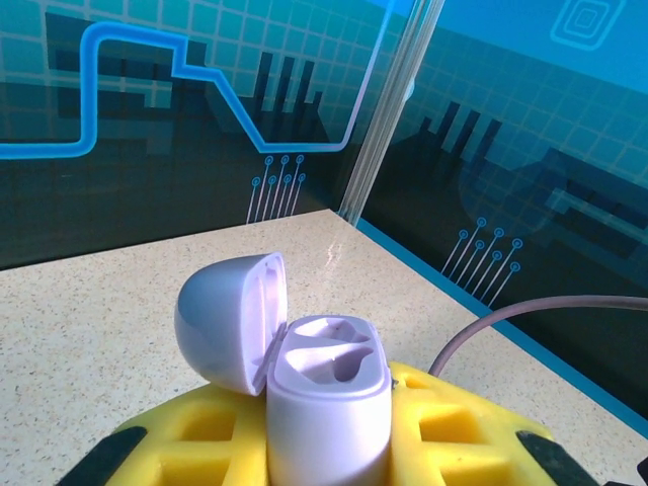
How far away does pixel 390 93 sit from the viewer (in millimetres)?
786

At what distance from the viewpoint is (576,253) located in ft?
2.075

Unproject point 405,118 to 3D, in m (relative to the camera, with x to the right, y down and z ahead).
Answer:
(0.166, -0.251, 0.800)

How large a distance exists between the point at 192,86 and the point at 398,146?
448mm

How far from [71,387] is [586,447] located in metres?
0.615

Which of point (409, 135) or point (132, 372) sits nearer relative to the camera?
point (132, 372)

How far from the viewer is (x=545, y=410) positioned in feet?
1.781

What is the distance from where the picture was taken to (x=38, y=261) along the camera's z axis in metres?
0.499

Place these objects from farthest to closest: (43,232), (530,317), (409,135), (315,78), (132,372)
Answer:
(409,135) > (530,317) > (315,78) > (43,232) > (132,372)

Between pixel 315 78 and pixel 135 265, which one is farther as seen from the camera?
pixel 315 78

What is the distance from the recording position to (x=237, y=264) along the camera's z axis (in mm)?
69

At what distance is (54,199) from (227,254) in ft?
0.803

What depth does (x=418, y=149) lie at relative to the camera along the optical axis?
792 mm

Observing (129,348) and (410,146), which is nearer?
(129,348)

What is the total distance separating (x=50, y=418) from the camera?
1.140 feet

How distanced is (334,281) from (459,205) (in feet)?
0.969

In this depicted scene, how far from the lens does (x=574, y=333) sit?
65.5 centimetres

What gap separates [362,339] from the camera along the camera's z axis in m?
0.079

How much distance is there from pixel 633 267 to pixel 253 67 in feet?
2.085

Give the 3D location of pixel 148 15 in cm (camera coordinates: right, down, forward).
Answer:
(-19.7, -25.5, 43.8)

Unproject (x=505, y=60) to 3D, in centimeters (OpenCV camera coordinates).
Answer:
(30.4, -30.4, 65.2)

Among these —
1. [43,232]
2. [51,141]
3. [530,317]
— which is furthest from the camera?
[530,317]

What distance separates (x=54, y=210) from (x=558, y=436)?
0.701 meters
